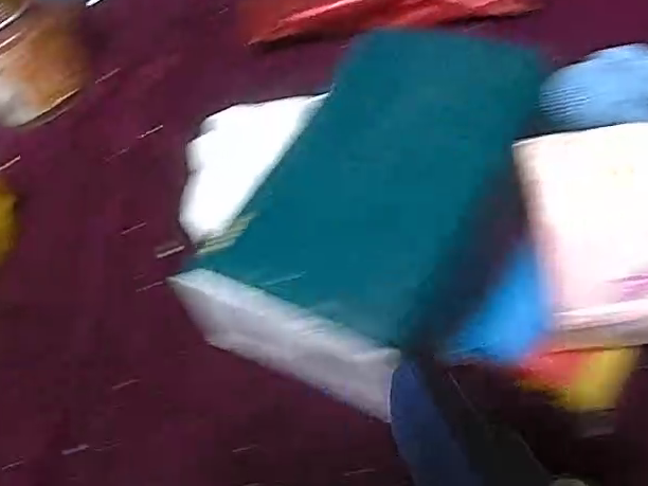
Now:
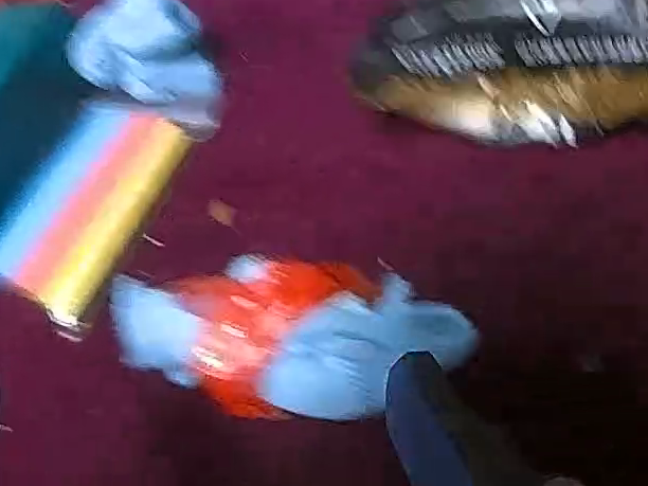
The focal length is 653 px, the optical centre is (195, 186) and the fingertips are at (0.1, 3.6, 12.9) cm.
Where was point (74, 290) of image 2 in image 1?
[600, 380]
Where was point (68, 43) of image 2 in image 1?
[555, 96]
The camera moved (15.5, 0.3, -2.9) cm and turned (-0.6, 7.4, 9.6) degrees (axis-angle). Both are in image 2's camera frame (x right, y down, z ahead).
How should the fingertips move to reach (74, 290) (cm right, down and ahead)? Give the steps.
Same point in image 1: (600, 380)
Lens distortion: too large to triangulate
Depth ≈ 21.8 cm
Right of the camera = (x - centre x) * depth / focal length = (74 - 195) * 21.8 / 653 = -4.0 cm
Down from the camera = (y - centre y) * depth / focal length = (290 - 186) * 21.8 / 653 = 3.5 cm
From the fingertips = (right, down, depth) - fingertips = (-4.0, 3.5, 21.8) - (0.1, 3.6, 12.9) = (-4.1, -0.1, 8.9) cm
Would closing now pinch that exact spot? no
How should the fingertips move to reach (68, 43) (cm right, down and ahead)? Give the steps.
Same point in image 1: (555, 96)
Lens distortion: too large to triangulate
Depth ≈ 27.5 cm
Right of the camera ≈ -5.5 cm
Down from the camera ≈ -6.2 cm
From the fingertips = (right, down, depth) - fingertips = (-5.5, -6.2, 27.5) - (0.1, 3.6, 12.9) = (-5.6, -9.8, 14.6) cm
Would closing now pinch that exact spot? no
